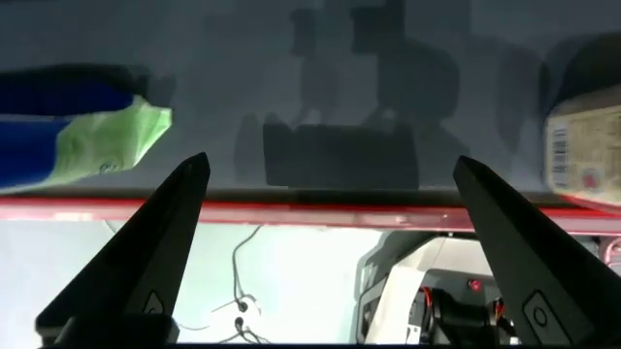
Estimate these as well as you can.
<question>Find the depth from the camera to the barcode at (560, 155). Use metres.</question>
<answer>0.148 m</answer>
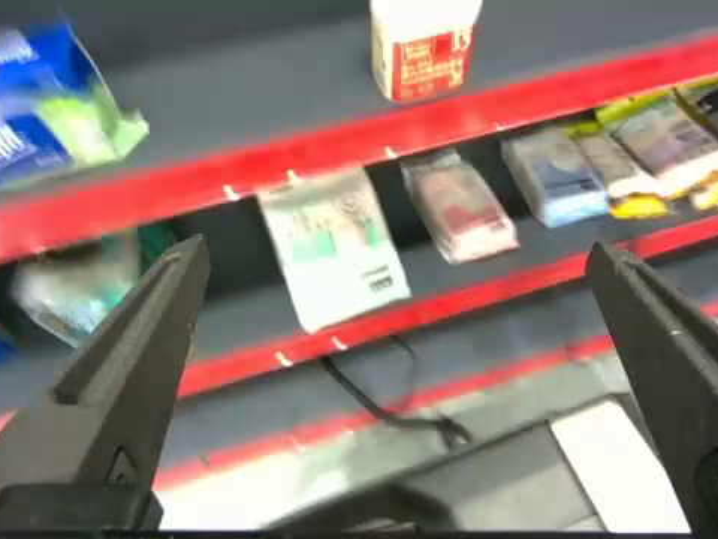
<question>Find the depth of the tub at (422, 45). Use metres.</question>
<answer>0.396 m</answer>
